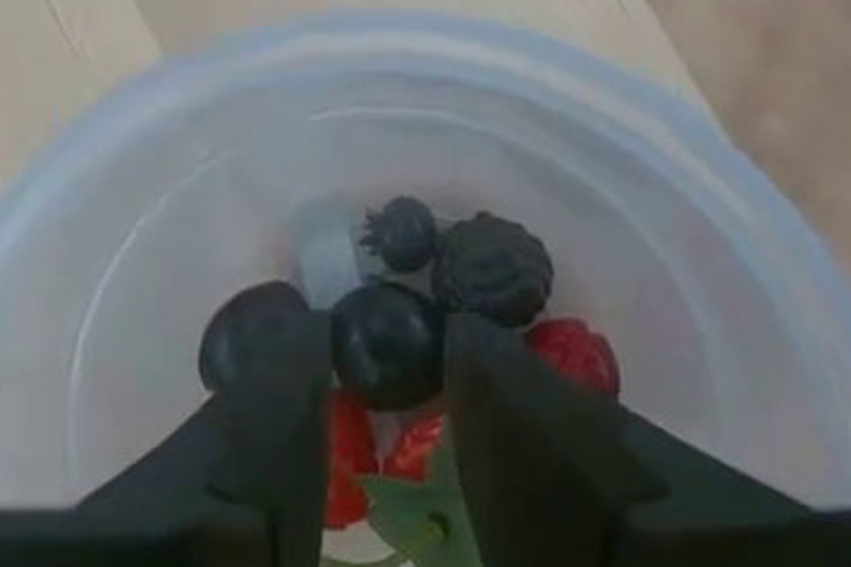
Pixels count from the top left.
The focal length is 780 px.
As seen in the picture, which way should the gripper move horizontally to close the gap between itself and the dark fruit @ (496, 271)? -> right
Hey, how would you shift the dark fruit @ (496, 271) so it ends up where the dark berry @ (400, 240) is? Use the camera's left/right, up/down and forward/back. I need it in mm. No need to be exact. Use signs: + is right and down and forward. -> [-16, -5, 8]
